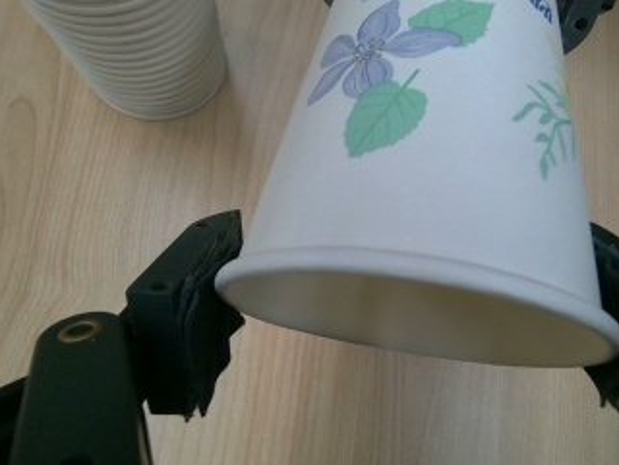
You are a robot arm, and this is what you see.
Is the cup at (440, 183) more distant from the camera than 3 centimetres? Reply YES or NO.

YES.

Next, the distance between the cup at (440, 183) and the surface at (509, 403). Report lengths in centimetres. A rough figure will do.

20 centimetres.

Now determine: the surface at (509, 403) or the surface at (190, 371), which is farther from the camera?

The surface at (509, 403).

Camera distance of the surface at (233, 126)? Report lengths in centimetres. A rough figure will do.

23 centimetres.

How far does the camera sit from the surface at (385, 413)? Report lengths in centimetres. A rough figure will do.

21 centimetres.

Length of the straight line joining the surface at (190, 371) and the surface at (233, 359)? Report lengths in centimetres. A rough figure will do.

14 centimetres.

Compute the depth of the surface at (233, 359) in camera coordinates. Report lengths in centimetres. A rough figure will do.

21 centimetres.

